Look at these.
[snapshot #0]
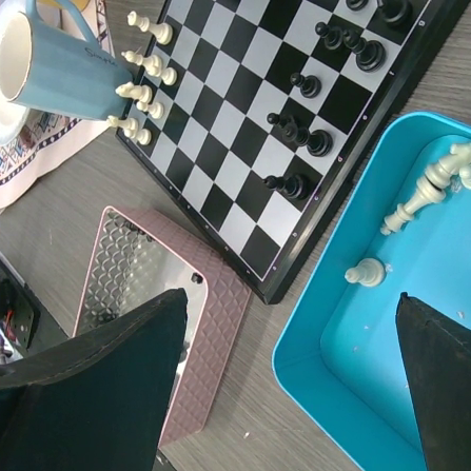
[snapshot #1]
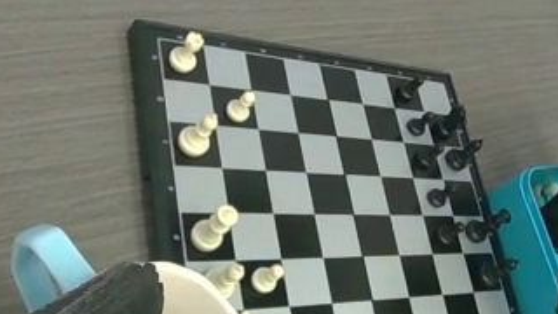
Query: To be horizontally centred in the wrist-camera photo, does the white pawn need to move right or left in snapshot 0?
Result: Left.
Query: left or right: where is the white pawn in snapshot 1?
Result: Left.
